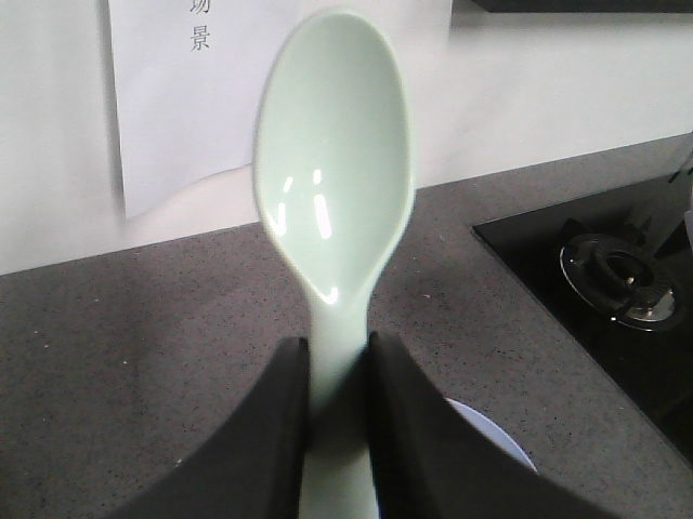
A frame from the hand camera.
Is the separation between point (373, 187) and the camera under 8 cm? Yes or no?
No

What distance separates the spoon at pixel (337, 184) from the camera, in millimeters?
It's roughly 133 mm from the lens.

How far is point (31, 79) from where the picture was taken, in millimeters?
Looks like 453 mm.

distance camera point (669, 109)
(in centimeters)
Somewhere near 107.4 cm.

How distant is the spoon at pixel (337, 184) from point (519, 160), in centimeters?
Straight line: 86.4 cm.

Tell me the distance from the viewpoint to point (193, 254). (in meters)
That's 0.645 m.

